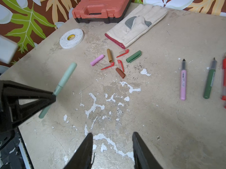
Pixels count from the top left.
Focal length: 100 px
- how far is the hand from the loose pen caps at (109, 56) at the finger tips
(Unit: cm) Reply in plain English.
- About 28.2 cm straight-line.
